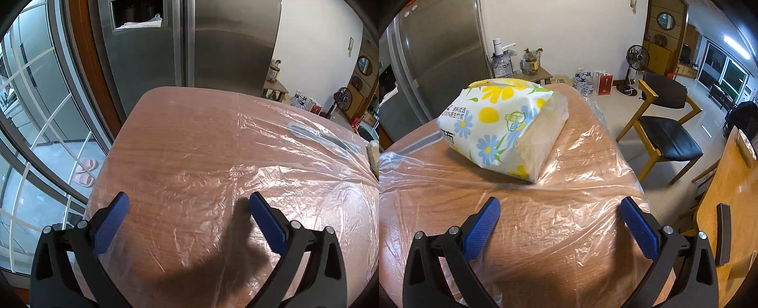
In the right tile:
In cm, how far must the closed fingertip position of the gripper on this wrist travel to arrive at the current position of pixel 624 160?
7.2

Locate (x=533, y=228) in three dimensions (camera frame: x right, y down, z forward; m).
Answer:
(-0.021, 0.053, 0.102)

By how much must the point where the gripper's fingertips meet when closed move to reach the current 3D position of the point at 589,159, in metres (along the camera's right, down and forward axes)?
(0.026, -0.037, 0.009)

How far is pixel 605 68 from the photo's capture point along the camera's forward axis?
1.66m

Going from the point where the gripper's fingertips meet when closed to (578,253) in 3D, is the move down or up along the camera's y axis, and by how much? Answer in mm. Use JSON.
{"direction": "down", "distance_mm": 32}

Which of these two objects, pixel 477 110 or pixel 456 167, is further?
pixel 456 167

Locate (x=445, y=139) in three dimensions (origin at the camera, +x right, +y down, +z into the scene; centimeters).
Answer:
(-12.6, -2.3, 12.1)

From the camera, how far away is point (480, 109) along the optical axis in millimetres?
103

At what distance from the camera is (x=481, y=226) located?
77 mm

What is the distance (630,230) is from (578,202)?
0.05 meters

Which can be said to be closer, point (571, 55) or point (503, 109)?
point (503, 109)

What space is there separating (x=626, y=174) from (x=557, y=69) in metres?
1.70

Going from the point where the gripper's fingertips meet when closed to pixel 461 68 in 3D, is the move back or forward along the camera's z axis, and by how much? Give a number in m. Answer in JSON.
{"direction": "forward", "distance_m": 0.386}

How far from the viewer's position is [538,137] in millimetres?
110

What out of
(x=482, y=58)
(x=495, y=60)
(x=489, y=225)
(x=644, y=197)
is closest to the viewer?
(x=489, y=225)

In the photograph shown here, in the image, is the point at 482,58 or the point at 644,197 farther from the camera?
the point at 482,58

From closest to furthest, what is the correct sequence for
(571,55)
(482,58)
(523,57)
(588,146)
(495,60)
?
(588,146) < (482,58) < (495,60) < (523,57) < (571,55)

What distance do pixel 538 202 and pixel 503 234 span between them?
0.132ft

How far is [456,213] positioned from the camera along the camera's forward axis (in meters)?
0.10

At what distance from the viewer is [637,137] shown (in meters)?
1.30

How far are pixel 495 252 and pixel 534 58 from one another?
4.645 ft

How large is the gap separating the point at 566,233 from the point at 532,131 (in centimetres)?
7.9

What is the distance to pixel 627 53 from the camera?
1353mm

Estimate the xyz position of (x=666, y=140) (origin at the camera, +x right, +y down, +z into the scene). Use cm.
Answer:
(64.1, -12.0, 72.5)

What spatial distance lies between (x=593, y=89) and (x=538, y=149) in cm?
189.8

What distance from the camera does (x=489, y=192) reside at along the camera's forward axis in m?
0.12

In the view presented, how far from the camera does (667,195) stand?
94.7 centimetres
